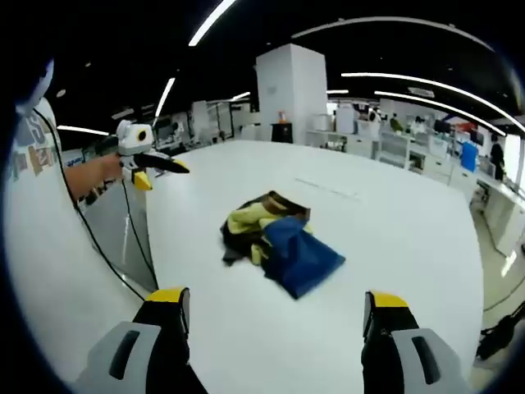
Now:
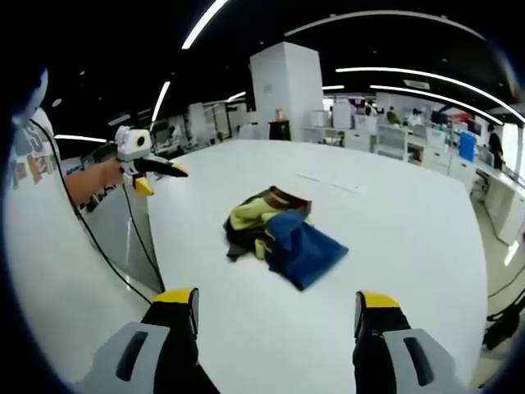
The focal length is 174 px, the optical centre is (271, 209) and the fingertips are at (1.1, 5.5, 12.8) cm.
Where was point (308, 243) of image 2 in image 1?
[305, 251]
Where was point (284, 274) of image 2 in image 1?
[279, 281]
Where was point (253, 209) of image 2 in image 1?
[251, 214]
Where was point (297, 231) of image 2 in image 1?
[294, 238]
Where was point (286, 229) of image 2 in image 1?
[284, 236]
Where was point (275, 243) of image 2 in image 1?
[271, 249]
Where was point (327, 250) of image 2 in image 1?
[324, 259]
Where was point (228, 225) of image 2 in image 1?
[225, 228]
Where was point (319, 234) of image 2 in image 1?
[317, 242]
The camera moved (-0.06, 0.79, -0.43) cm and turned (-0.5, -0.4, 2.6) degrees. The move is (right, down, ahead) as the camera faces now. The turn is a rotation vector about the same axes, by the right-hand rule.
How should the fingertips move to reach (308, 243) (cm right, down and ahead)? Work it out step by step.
Match in image 1: (305, 251)
Lens distortion: small
With the camera's turn undone = (305, 251) rotated by (0.5, 0.4, -2.6) degrees = (308, 248)
Parallax in y = 248 - 243 = 5 px, too small to triangulate
Estimated depth ≈ 30.0 cm
Right of the camera = (x - centre x) · depth / focal length = (308 - 271) · 30.0 / 174 = 6.4 cm
Down from the camera = (y - centre y) · depth / focal length = (243 - 209) · 30.0 / 174 = 5.9 cm
From the fingertips = (right, down, depth) - fingertips = (6.4, 5.9, 30.0) - (1.1, 5.5, 12.8) = (5.3, 0.4, 17.2) cm
Between the fingers? no
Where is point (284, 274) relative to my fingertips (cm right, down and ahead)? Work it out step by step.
Match in image 1: (279, 281)
Lens distortion: small
With the camera's turn undone = (279, 281) rotated by (0.5, 0.4, -2.6) degrees = (283, 279)
Parallax in y = 279 - 274 = 5 px, too small to triangulate
Estimated depth ≈ 28.1 cm
Right of the camera ≈ 2.2 cm
Down from the camera ≈ 11.0 cm
From the fingertips = (right, down, depth) - fingertips = (2.2, 11.0, 28.1) - (1.1, 5.5, 12.8) = (1.1, 5.5, 15.3) cm
Between the fingers? no
